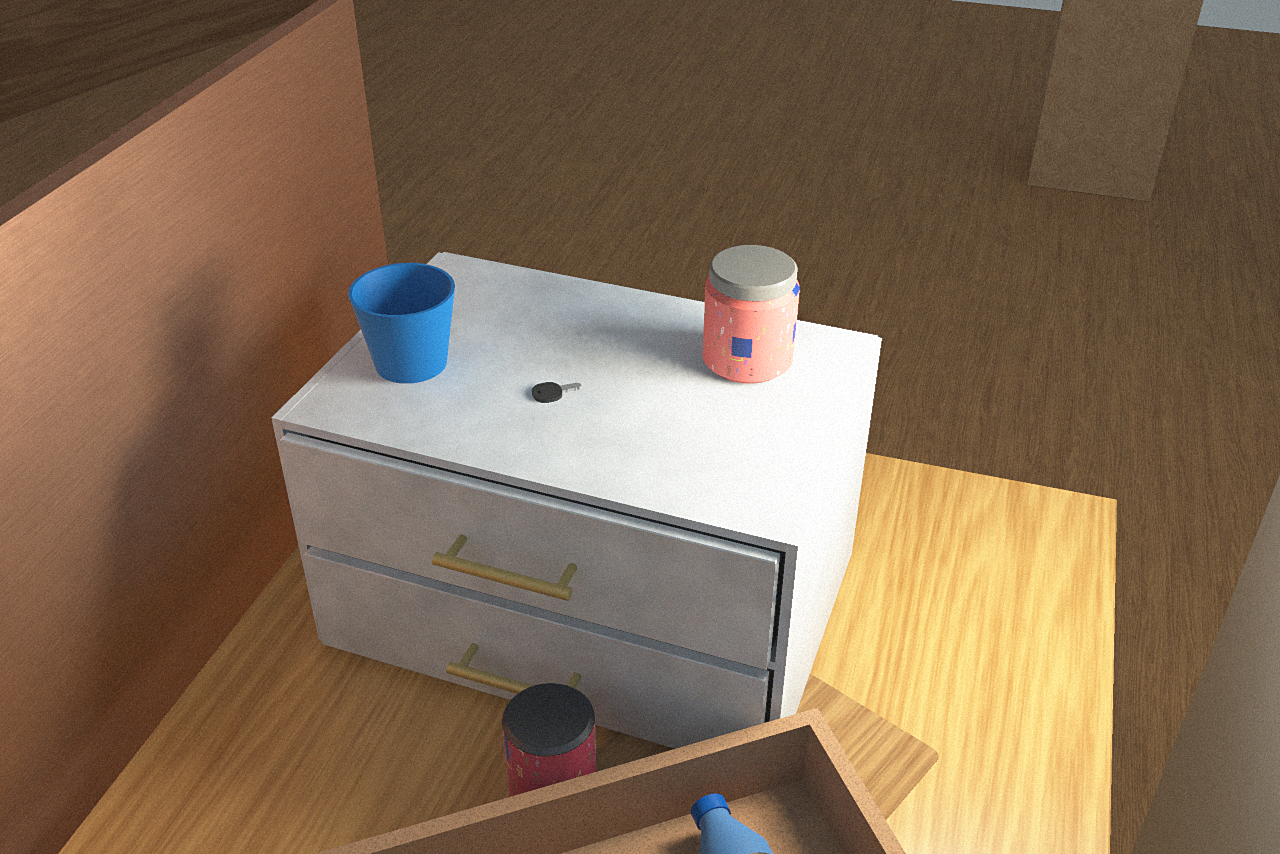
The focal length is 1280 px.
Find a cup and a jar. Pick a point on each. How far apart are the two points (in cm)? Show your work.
Cup: pixel (406, 336), depth ≈ 107.1 cm
Jar: pixel (750, 314), depth ≈ 106.3 cm
Difference across the image ≈ 28.9 cm
Depth difference = 107.1 − 106.3 = 0.8 cm
Total distance = √(difference across the image² + depth difference²) = √(28.9² + 0.8²) = 28.9 cm
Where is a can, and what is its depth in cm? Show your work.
Pixel: (548, 737)
Opposite edges: (545, 683), (554, 783)
Apparent span = √((554 − 545)² + (783 − 683)²) = 100 px
Real span ≈ 7.9 cm
Depth = focal length × real span ÷ apparent span = 1280 × 7.9 ÷ 100 = 101.1 cm
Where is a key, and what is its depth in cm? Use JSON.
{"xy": [552, 391], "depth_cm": 109.6}
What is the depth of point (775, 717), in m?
1.06
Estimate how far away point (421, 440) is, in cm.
104.6
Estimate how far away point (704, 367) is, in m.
1.13
